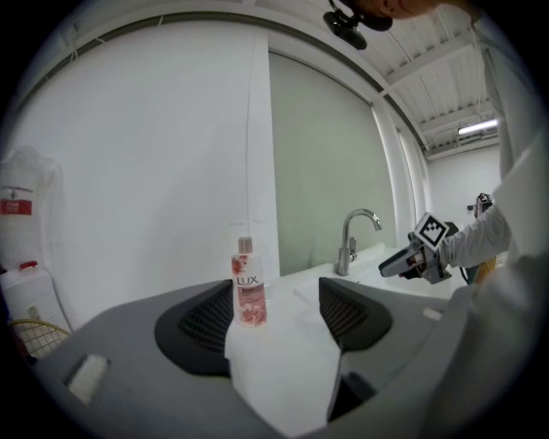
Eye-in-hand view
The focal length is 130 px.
Is the camera closer to the tap seen at (x=351, y=244) than to pixel (x=325, y=245)?
Yes

Is the camera closer to pixel (x=200, y=168) than to the pink bottle seen at (x=247, y=291)?
No

Is the camera closer to pixel (x=190, y=190) than to pixel (x=379, y=156)?
Yes

Is the camera closer to pixel (x=202, y=113) than to pixel (x=322, y=191)?
Yes

Work out how far pixel (x=206, y=193) is from the camera's viewpoint. I need it in centimetres. Round it. Number only.
34

need distance the tap seen at (x=351, y=244) to pixel (x=322, y=191)
I need it in centimetres. Round it. Number only.
34

